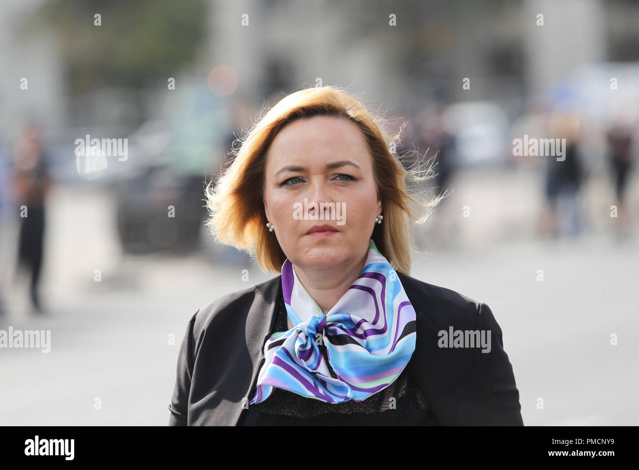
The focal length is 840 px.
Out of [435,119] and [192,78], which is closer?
[435,119]

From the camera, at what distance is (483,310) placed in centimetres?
242

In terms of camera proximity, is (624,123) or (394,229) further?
(624,123)

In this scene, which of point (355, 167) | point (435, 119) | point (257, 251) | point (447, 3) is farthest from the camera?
point (447, 3)

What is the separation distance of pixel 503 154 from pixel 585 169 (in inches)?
416

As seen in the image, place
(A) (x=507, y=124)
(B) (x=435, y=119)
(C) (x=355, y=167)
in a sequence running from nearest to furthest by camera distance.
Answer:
(C) (x=355, y=167) → (B) (x=435, y=119) → (A) (x=507, y=124)

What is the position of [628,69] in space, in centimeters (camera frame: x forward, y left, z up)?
(2728, -1007, 538)

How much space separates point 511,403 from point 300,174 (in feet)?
2.86

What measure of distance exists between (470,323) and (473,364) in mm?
121

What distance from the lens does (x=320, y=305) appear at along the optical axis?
2504 mm

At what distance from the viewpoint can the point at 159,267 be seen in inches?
520

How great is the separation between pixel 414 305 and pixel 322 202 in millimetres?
420

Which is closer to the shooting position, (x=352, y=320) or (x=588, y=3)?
(x=352, y=320)

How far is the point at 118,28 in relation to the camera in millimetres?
38469

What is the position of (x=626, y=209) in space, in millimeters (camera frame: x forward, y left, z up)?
(14484, -5313, 437)

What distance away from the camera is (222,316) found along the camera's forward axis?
8.27 ft

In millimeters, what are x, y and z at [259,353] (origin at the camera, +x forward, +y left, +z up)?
(2412, 172, -342)

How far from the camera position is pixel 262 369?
235cm

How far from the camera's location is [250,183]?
2623mm

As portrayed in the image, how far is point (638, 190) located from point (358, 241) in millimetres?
18282

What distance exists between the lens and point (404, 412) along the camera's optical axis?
2.28 meters

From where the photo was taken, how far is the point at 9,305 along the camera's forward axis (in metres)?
10.4

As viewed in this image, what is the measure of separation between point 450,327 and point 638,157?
2151cm
